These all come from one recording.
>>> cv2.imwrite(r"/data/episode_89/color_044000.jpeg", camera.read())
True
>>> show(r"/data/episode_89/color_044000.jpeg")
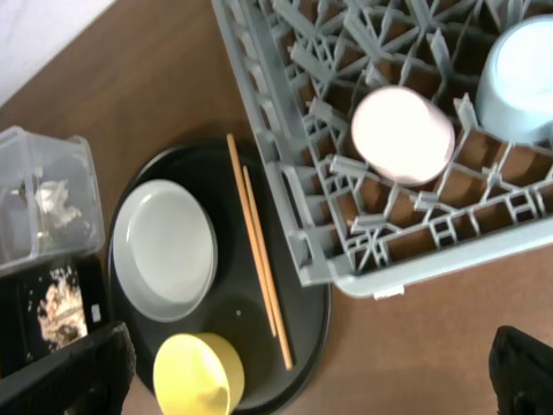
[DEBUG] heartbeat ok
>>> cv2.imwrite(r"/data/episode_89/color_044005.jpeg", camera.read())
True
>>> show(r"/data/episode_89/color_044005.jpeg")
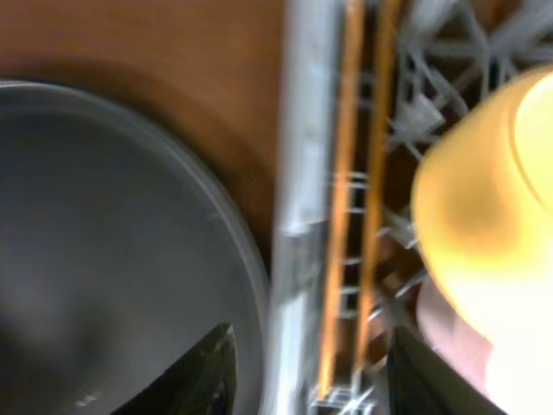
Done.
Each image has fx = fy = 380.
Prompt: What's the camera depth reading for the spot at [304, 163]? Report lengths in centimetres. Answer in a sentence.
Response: That's 15.5 cm.

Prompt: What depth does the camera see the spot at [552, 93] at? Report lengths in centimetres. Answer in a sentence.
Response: The camera is 10.8 cm from the spot at [552, 93].

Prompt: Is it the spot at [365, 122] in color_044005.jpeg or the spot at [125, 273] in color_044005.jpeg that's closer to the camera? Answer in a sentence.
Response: The spot at [365, 122] in color_044005.jpeg is in front.

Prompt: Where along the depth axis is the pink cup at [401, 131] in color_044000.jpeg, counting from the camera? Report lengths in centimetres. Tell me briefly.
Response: Maybe 26.5 cm.

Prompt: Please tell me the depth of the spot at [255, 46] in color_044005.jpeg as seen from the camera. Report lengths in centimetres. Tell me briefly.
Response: 26.1 cm.

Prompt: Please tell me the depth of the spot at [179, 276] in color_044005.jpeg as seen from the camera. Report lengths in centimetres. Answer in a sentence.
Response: That's 27.3 cm.

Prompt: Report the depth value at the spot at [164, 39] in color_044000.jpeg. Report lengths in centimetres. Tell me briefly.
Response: Around 55.0 cm.

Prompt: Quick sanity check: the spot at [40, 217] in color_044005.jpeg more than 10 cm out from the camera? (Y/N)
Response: Y

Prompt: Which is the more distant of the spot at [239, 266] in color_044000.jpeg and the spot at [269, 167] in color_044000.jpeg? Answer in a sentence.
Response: The spot at [239, 266] in color_044000.jpeg is the more distant one.

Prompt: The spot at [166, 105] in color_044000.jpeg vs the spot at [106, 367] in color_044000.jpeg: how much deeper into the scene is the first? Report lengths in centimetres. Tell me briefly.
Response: Around 45.8 cm, I think.

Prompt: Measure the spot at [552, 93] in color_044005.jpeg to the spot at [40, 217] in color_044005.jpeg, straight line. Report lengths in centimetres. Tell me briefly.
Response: Close to 31.8 cm.

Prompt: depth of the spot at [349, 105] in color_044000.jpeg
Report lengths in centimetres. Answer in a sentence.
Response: It's roughly 38.2 cm from the lens.

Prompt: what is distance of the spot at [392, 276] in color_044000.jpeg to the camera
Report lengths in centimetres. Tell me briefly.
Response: Around 34.4 cm.

